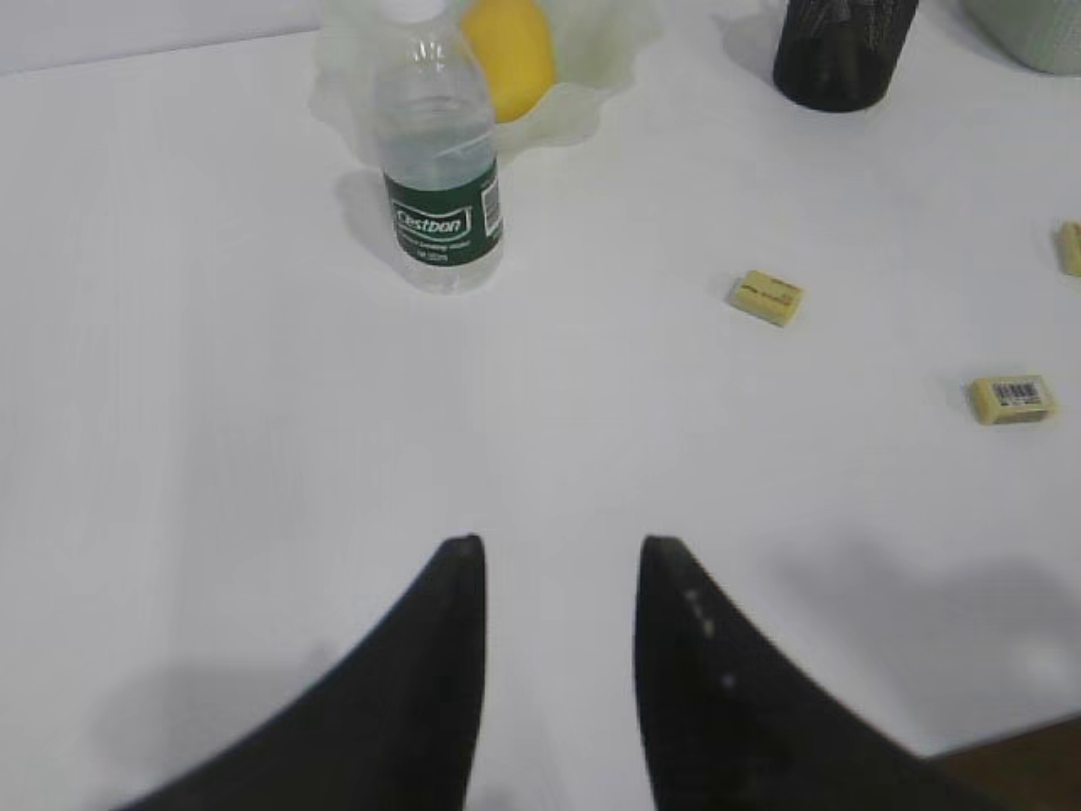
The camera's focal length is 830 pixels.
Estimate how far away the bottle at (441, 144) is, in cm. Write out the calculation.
True size: about 5.4 cm
Edge pixels: (379, 149), (492, 141)
Size in the image = sqrt((492 - 379)^2 + (149 - 141)^2) = 113 px
Depth = focal length * true size / size in the image = 830 * 5.4 / 113 = 39.7 cm
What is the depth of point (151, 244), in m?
0.494
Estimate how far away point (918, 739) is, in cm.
32.5
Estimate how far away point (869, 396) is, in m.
0.421
